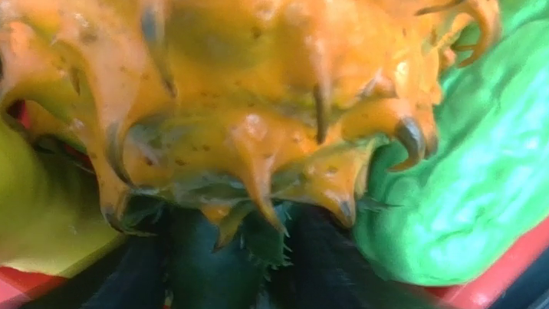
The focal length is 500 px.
Question: Tell me the distance from the camera to the pineapple located at (232, 37).
Options: 24.1 centimeters | 13.1 centimeters | 7.1 centimeters
Answer: 7.1 centimeters

Question: Along the viewing direction, how far away is the cucumber located at (544, 106)?
Options: 12.3 centimeters | 39.4 centimeters | 22.1 centimeters
Answer: 12.3 centimeters

Question: What's the camera depth reading for the spot at pixel (125, 119)?
Options: 3.8 centimeters | 7.8 centimeters
Answer: 7.8 centimeters

Question: What's the z-distance of the spot at pixel (199, 139) from the camera?
Options: 2.0 centimeters | 1.0 centimeters | 4.1 centimeters | 8.2 centimeters
Answer: 8.2 centimeters

Question: What is the depth value of the spot at pixel (521, 248)?
Options: 15.3 centimeters | 53.9 centimeters | 28.7 centimeters | 101.3 centimeters
Answer: 15.3 centimeters

Question: Roughly how far is the spot at pixel (514, 21) from the cucumber located at (544, 106) in the actual scene?
Options: 4.1 centimeters | 2.2 centimeters | 1.2 centimeters
Answer: 2.2 centimeters

